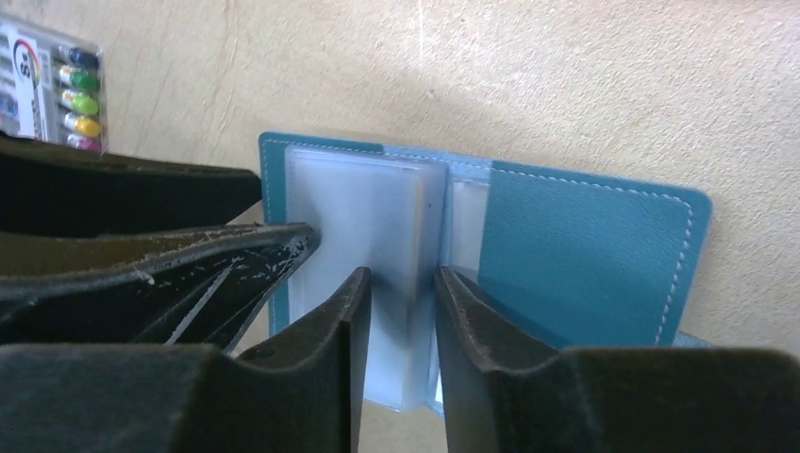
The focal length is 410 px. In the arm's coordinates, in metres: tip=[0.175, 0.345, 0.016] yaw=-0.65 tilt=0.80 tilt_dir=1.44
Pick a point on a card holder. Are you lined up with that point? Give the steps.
Card holder: at (575, 244)
Going straight down, the gripper lands at: (403, 275)
Error right in the image: about 0.057 m
Error up in the image: about 0.017 m
Image right, in the arm's axes = (cos(yaw), sin(yaw)) = (cos(-0.65), sin(-0.65)) = (0.796, -0.605)
Image up, in the arm's axes = (-sin(yaw), cos(yaw)) = (0.605, 0.796)
Move = error right * image right + error up * image up = 0.057 * (0.796, -0.605) + 0.017 * (0.605, 0.796) = (0.056, -0.021) m
New position = tip + move = (0.175, 0.345) + (0.056, -0.021) = (0.231, 0.324) m
Length of the move = sqrt(0.056^2 + (-0.021)^2) = 0.060 m
Lined up (within 0.02 m)? 0.060 >= 0.02, so no
